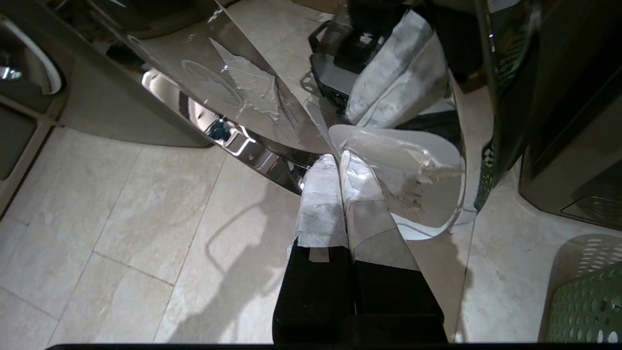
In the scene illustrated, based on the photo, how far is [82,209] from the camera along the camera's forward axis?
3.441 feet

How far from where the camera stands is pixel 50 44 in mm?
562

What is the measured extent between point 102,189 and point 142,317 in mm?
478

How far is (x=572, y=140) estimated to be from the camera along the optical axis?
413mm

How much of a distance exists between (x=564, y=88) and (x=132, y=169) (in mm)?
1134

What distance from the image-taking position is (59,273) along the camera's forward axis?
3.207ft

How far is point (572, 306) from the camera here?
474 millimetres

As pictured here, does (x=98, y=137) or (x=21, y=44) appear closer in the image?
(x=21, y=44)

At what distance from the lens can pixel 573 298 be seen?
18.79 inches

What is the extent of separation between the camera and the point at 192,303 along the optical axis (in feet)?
2.610

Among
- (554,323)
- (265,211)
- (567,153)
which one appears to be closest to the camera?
(567,153)

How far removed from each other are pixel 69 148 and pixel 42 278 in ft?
1.571

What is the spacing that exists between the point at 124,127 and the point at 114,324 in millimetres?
561

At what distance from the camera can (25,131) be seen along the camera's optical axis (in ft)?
3.874

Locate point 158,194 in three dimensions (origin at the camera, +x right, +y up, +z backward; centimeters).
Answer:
(-48.6, -6.3, -96.8)

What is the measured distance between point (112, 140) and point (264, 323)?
87.2 centimetres

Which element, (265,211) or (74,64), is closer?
(74,64)

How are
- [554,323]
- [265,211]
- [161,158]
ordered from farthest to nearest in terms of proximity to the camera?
[161,158] → [265,211] → [554,323]

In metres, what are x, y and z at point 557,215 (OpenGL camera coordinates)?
(0.505, -0.085, -0.639)

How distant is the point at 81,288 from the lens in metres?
0.930

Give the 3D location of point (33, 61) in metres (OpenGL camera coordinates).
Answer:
(-0.563, 0.228, -0.616)

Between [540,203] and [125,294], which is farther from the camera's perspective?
[125,294]

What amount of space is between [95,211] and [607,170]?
128.7 centimetres
